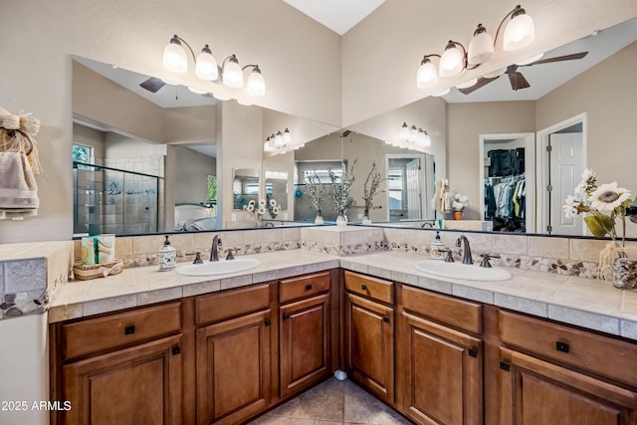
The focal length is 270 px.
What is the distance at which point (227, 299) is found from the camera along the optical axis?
1.42 meters

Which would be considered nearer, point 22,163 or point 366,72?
point 22,163

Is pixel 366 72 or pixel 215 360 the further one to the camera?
pixel 366 72

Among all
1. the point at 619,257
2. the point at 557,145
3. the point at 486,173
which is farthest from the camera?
the point at 486,173

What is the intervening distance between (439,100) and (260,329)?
1.95 metres

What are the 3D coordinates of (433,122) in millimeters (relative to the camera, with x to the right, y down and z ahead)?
(865, -674, 2059)

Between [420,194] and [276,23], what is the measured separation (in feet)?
6.18

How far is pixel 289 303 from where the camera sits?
1.67 metres

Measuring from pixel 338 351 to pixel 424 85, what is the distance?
2.04 meters

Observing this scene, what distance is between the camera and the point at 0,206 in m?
1.20

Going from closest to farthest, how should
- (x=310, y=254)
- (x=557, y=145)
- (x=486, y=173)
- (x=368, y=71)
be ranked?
1. (x=557, y=145)
2. (x=486, y=173)
3. (x=310, y=254)
4. (x=368, y=71)

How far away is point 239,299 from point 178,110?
1316mm

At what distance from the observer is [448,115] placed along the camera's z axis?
1.94m

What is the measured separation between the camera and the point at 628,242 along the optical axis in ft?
4.10

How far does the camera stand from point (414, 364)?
1.48 meters

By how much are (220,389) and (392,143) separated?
212cm

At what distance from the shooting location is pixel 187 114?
6.16ft

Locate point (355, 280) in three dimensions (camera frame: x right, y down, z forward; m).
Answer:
(0.25, 0.45, 1.80)

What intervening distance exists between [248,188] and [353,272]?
1054 mm

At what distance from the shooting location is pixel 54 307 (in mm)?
1017

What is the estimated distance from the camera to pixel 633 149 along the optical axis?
4.06ft

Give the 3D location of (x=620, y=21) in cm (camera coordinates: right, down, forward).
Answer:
(139, -88, 126)

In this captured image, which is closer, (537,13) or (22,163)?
(22,163)
